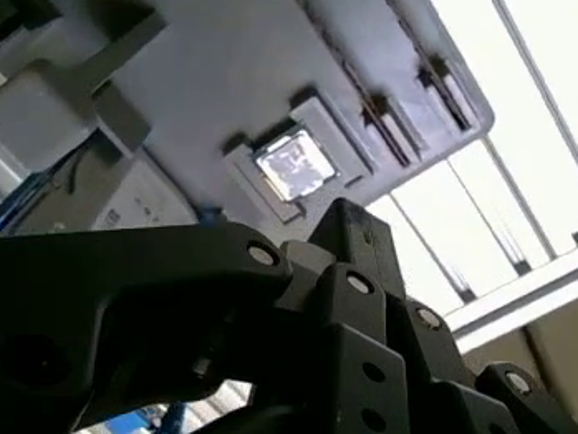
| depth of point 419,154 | 358 millimeters |
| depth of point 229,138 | 368 millimeters |
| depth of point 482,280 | 411 millimeters |
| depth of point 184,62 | 351 millimeters |
